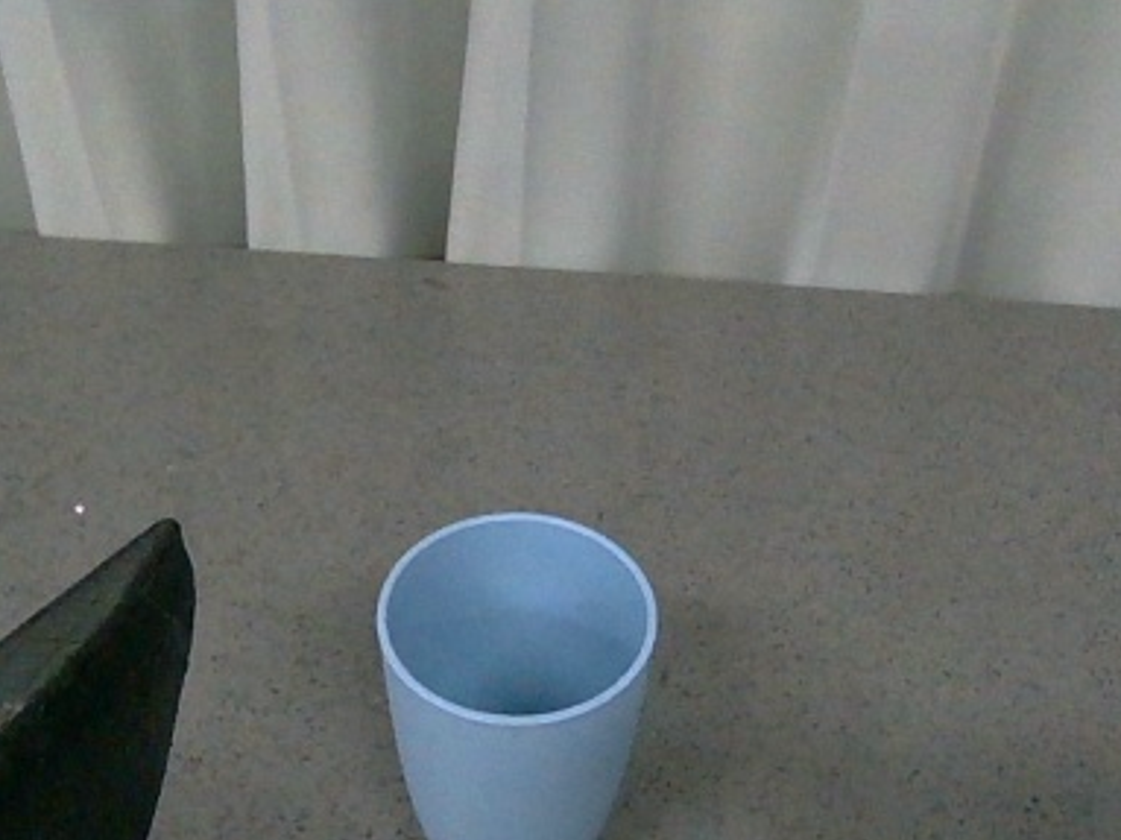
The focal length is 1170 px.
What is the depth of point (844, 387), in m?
0.603
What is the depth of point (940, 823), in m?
0.383
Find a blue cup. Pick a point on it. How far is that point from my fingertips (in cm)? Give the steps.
Where the fingertips would meet: at (660, 564), depth ≈ 10.2 cm
Blue cup: at (516, 621), depth ≈ 37.8 cm
Forward = object depth - fingertip depth = 37.8 - 10.2 = 27.6 cm
Right of the fingertips ≈ -2.2 cm
Down from the fingertips ≈ 7.7 cm
Total distance = sqrt(forward^2 + right^2 + down^2) = sqrt(27.6^2 + (-2.2)^2 + 7.7^2) = 28.7 cm
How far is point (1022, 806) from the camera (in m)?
0.389
